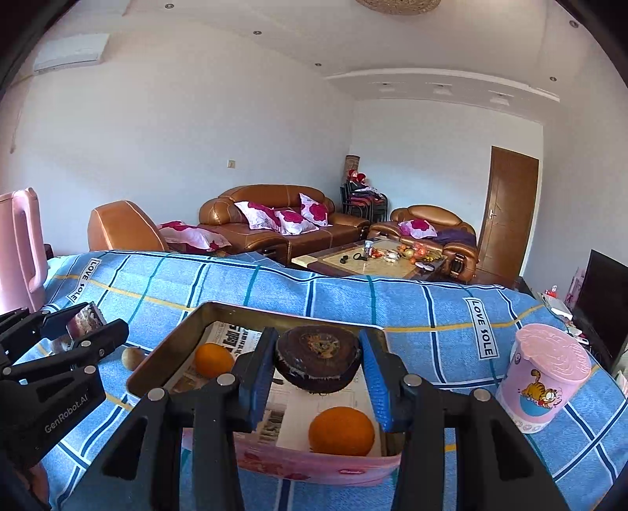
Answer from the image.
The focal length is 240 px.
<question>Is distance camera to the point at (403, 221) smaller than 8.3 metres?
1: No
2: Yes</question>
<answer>2: Yes</answer>
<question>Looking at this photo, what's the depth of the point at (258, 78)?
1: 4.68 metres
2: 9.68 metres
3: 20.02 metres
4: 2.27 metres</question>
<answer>4: 2.27 metres</answer>
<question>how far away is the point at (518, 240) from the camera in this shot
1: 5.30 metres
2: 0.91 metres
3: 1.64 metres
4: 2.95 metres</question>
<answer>4: 2.95 metres</answer>
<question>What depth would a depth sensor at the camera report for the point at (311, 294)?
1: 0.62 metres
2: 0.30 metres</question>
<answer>2: 0.30 metres</answer>
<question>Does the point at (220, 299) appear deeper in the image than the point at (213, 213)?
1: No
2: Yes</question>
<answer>1: No</answer>
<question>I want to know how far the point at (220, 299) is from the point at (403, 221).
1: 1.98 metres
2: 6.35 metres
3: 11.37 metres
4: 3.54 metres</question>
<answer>4: 3.54 metres</answer>
